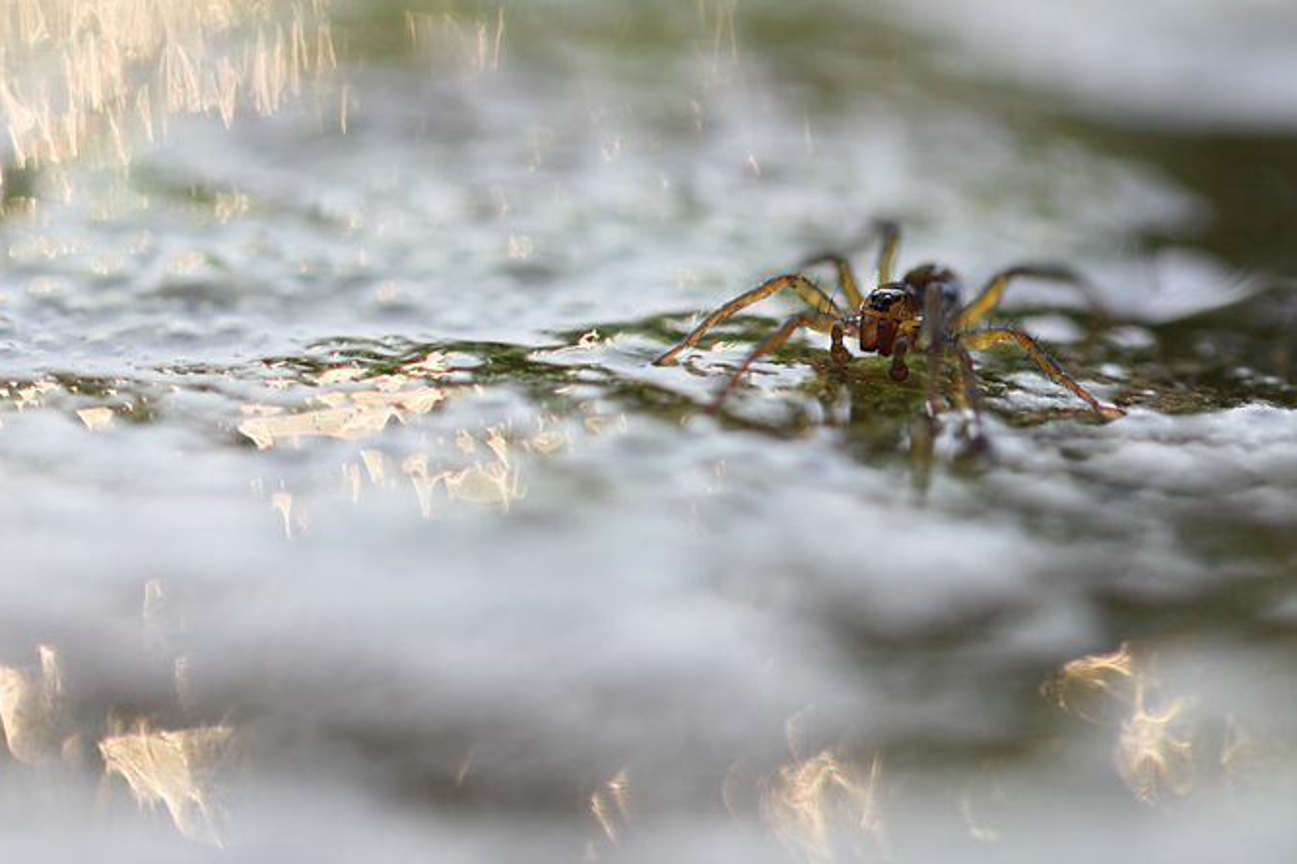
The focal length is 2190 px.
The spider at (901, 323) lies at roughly 11.4 cm from the camera.
